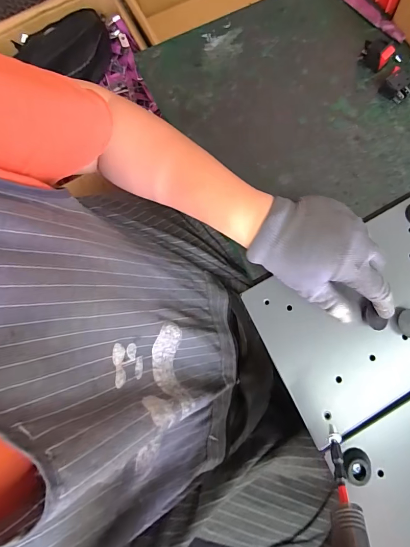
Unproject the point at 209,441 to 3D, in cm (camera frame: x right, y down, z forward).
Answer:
(1.6, 17.9, 42.7)

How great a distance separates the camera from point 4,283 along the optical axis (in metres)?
0.217

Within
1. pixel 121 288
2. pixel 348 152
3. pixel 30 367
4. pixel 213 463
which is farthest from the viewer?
pixel 213 463

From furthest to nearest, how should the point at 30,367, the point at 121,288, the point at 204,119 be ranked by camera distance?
the point at 204,119 > the point at 121,288 > the point at 30,367

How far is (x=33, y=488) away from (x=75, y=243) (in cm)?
14.2

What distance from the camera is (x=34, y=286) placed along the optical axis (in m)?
0.230

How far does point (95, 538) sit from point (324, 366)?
20.8 cm

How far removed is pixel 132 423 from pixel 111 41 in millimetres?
707

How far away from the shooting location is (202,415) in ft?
1.378

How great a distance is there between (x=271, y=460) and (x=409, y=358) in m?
0.234

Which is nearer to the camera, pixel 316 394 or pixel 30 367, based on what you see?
pixel 30 367

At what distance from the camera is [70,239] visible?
257mm

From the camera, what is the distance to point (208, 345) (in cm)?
40.5

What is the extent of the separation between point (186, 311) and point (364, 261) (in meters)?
0.201

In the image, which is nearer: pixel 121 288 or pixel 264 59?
pixel 121 288

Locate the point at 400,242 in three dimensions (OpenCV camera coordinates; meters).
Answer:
(0.202, -0.032, 0.303)

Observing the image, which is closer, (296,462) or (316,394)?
(316,394)

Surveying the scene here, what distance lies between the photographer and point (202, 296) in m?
0.423

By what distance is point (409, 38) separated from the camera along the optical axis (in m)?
0.322

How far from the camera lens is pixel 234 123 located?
36.6 centimetres

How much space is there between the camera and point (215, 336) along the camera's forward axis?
0.423 metres

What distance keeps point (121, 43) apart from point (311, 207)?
63.0 cm

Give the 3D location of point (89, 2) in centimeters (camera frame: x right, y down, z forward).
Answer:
(-22.7, -54.5, 61.8)
